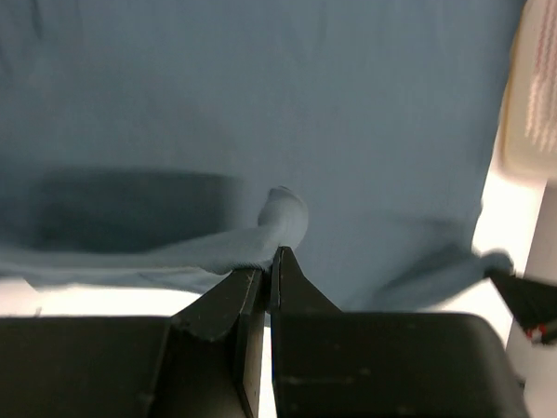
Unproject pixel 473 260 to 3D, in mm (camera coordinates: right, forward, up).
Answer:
(270, 495, -71)

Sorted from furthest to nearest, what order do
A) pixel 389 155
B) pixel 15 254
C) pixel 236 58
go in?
1. pixel 389 155
2. pixel 236 58
3. pixel 15 254

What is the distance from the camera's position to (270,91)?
13.08 inches

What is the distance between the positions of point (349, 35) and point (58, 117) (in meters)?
0.276

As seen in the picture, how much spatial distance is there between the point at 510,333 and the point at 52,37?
856 mm

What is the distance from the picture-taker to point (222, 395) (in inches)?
2.52

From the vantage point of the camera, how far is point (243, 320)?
0.085 metres

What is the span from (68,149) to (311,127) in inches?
8.29

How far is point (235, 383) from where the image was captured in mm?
76

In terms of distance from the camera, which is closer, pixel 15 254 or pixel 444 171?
pixel 15 254

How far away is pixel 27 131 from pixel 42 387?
0.895ft

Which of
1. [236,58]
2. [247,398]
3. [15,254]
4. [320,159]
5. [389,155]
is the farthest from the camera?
[389,155]

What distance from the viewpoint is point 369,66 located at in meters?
0.385

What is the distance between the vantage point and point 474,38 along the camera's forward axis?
0.467 metres

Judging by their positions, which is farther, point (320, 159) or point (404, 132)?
point (404, 132)

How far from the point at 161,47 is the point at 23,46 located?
8.9cm

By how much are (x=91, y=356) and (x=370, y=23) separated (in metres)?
0.419

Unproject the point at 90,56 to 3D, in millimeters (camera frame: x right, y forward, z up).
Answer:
(-134, 260, 109)

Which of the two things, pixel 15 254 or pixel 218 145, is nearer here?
pixel 15 254

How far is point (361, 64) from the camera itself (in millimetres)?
379

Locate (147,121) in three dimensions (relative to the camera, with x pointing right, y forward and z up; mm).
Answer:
(-102, 285, 68)

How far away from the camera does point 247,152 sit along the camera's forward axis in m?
0.329

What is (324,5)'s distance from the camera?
348 millimetres
